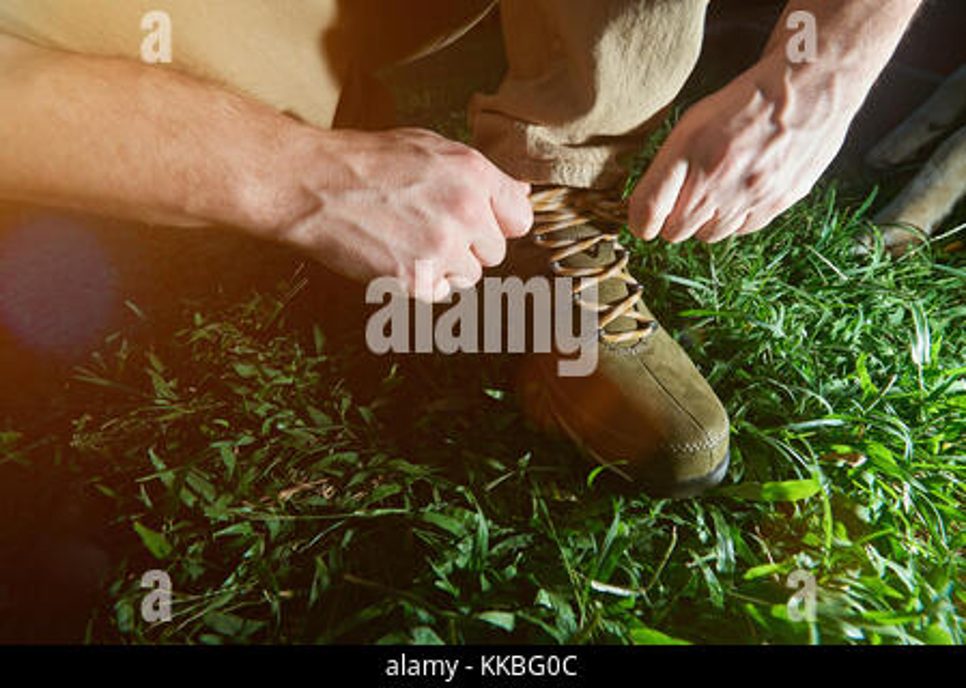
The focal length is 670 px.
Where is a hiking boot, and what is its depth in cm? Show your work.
Pixel: (631, 368)
Endpoints: (547, 188), (678, 495)
Span in the image = √((678 - 547)² + (495 - 188)²) = 334 px
Actual span ≈ 22.0 cm
Depth = focal length · actual span / span in the image = 670 · 22.0 / 334 = 44.1 cm
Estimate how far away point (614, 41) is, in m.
0.39
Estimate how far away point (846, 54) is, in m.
0.38
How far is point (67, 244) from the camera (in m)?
0.57
